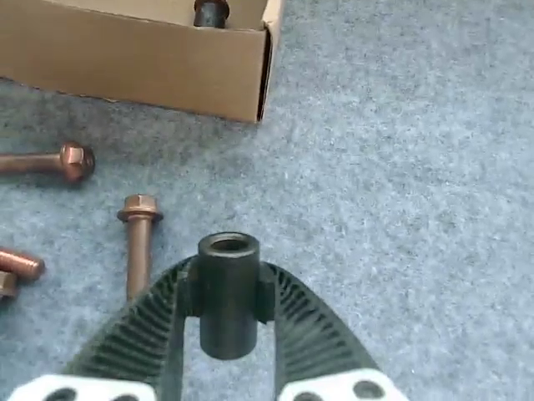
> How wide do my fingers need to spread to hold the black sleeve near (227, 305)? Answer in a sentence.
I'd estimate 0.020 m.
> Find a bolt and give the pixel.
(138, 242)
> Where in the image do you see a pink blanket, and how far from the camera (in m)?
There isn't a pink blanket in this view.
